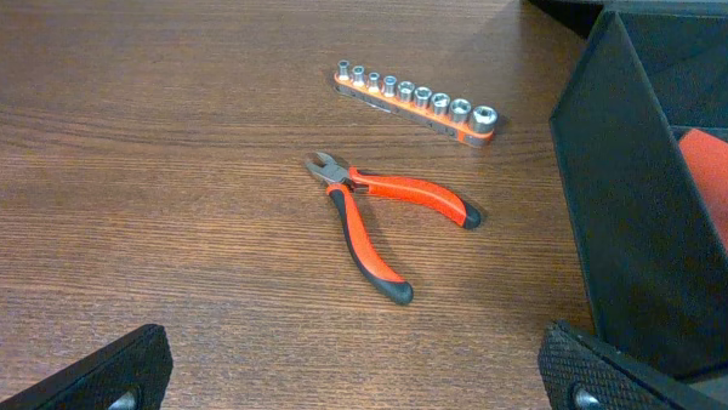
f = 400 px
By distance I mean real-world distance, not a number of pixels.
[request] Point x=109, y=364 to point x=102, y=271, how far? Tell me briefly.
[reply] Around 175 mm.
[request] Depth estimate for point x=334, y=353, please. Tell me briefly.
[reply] Roughly 192 mm.
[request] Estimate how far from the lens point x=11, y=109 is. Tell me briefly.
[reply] Estimated at 288 mm.
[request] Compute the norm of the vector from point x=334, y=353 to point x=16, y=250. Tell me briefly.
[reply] They're about 196 mm apart.
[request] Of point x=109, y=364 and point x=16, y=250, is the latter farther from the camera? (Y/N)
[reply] Y
